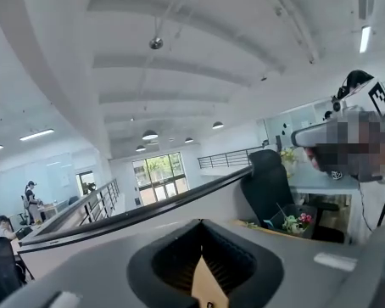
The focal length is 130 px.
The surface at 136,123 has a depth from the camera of 6.05 m.
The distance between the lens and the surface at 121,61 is 2.49 m.
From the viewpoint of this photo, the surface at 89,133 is 2.55 m away.
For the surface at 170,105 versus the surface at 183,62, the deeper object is the surface at 170,105.
